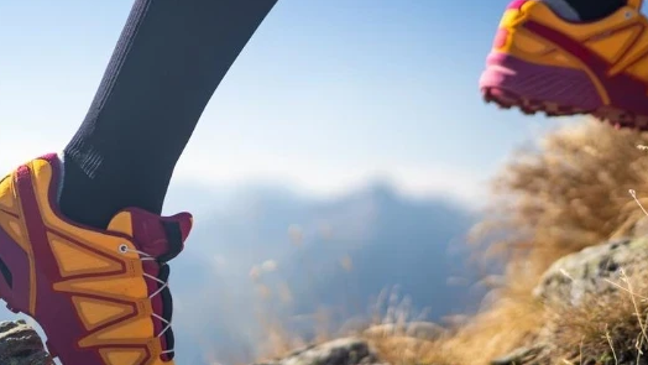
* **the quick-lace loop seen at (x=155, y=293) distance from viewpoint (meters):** 0.55
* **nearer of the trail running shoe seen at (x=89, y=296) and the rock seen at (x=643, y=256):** trail running shoe
